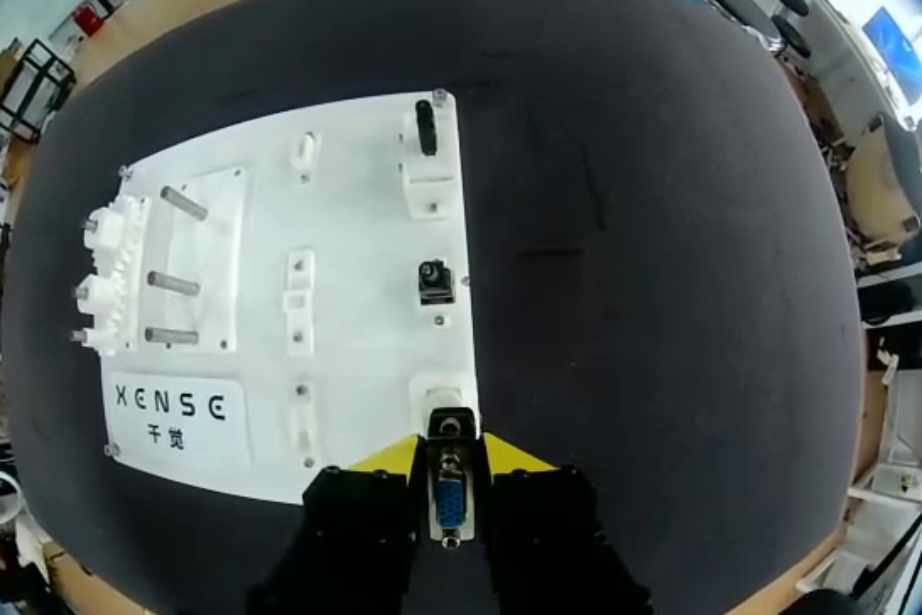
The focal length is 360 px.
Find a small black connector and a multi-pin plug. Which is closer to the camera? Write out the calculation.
Small black connector: at (433, 281), depth ≈ 16.4 cm
Multi-pin plug: at (448, 504), depth ≈ 9.6 cm
Compare the depths: 9.6 < 16.4
Answer: multi-pin plug
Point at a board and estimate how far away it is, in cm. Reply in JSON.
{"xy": [370, 203], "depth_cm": 19.2}
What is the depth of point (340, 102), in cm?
19.9
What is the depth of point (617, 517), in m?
0.186
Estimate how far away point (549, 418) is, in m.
0.191
